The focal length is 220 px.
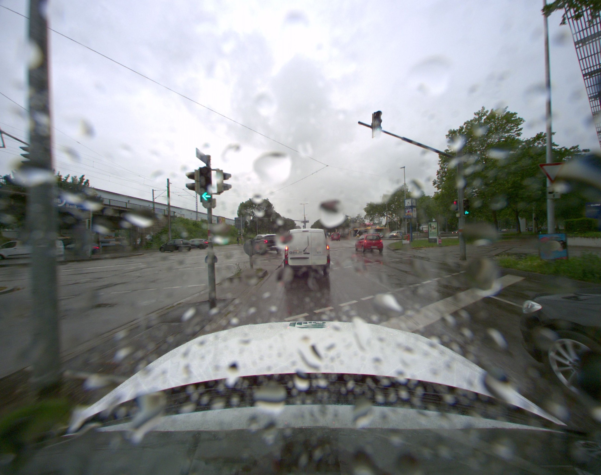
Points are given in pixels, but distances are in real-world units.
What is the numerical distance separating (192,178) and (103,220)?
41697 mm

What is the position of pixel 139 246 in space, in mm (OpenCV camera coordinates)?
(-27295, 1729, 37264)

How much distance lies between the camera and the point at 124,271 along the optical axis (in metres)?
11.3

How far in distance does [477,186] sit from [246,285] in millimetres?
34171

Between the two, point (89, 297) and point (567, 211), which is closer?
point (89, 297)

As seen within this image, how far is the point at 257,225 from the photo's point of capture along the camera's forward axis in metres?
68.4

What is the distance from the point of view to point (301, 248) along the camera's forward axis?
25.9 ft

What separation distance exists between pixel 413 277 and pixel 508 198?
4225cm

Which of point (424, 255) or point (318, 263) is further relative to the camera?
point (424, 255)

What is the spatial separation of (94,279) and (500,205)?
43064mm

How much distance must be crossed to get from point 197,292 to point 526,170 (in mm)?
37199

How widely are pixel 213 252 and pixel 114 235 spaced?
39.9 meters

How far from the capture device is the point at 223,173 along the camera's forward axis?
18.2 ft

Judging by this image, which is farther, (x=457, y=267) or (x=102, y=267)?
(x=102, y=267)

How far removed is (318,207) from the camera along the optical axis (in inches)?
312

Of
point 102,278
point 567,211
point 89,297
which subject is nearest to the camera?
point 89,297

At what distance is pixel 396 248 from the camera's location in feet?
64.6

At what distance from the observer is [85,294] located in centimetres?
654

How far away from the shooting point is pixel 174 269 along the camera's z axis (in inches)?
442

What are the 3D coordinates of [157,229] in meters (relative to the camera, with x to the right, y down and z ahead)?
(-26.98, -1.19, 41.16)

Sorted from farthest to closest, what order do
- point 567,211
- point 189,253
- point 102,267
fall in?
point 567,211, point 102,267, point 189,253

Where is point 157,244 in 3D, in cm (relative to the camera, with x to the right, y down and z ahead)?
(-2544, 146, 3876)

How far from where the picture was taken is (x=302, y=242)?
26.0 ft
